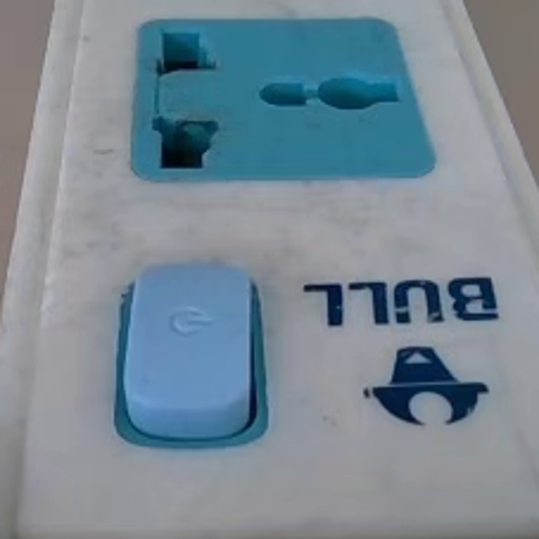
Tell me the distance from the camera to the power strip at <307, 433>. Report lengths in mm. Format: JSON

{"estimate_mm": 76}

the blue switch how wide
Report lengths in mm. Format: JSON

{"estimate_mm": 11}

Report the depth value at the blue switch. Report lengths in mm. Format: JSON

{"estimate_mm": 76}

